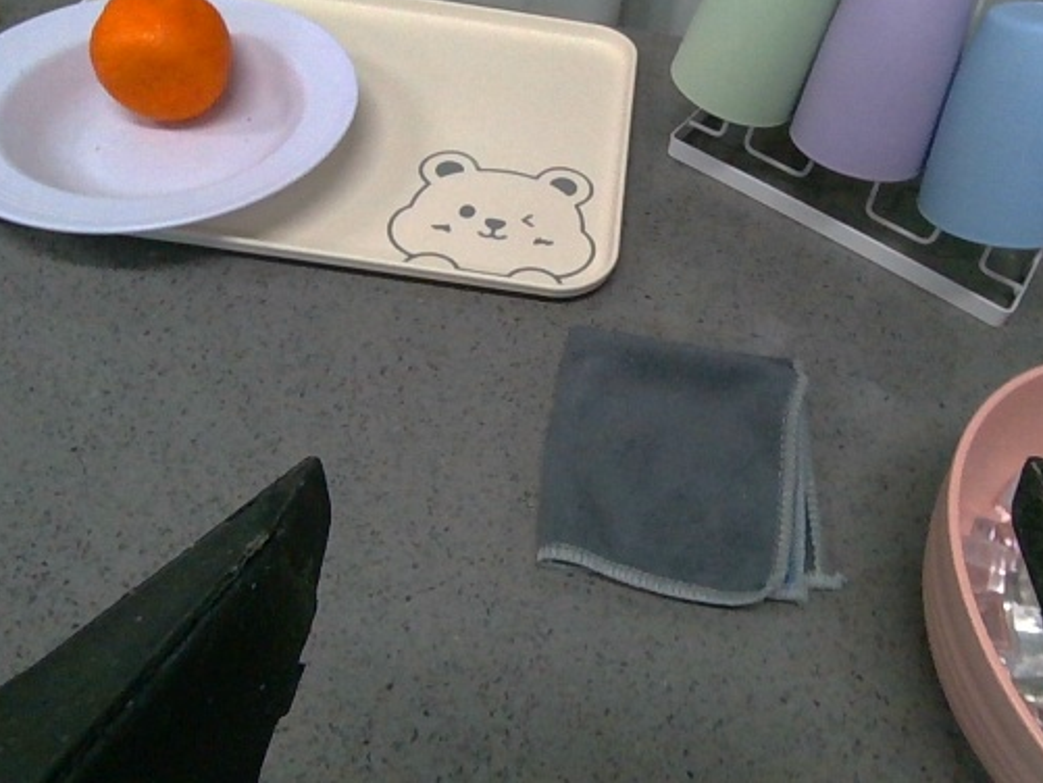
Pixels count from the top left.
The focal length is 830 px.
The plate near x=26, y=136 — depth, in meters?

Approx. 0.462 m

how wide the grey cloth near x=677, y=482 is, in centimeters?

Approx. 12.5 cm

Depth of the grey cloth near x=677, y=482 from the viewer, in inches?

Approx. 14.6 in

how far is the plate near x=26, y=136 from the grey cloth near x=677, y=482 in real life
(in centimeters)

Approx. 40.6 cm

